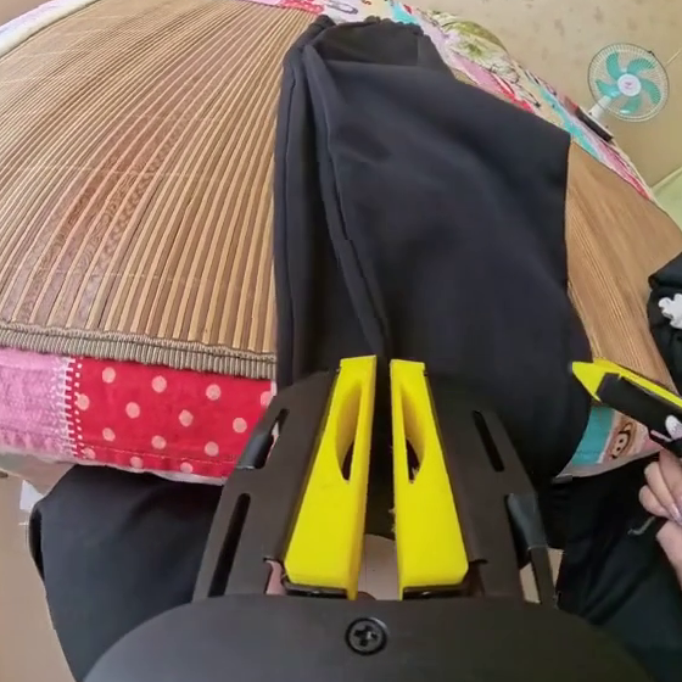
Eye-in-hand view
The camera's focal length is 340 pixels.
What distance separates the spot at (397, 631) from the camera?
Its depth is about 0.042 metres.

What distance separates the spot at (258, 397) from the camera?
Its depth is about 0.182 metres.

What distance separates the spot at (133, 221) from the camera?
Its depth is about 0.203 metres.

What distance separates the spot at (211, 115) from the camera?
Its depth is about 0.285 metres.

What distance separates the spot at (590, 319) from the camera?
Its depth is about 0.340 metres.

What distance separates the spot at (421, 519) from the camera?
Its depth is about 0.067 metres.

